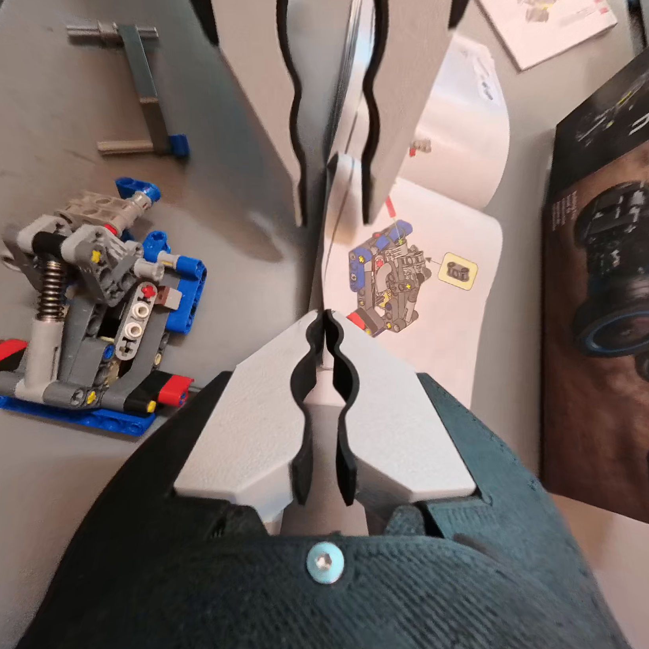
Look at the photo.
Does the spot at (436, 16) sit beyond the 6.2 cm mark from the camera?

Yes.

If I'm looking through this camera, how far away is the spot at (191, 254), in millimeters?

About 159 mm.

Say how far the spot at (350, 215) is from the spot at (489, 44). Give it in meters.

About 0.198 m.

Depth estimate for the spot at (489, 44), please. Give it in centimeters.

About 24.6 cm.

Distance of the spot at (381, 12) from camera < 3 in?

No.

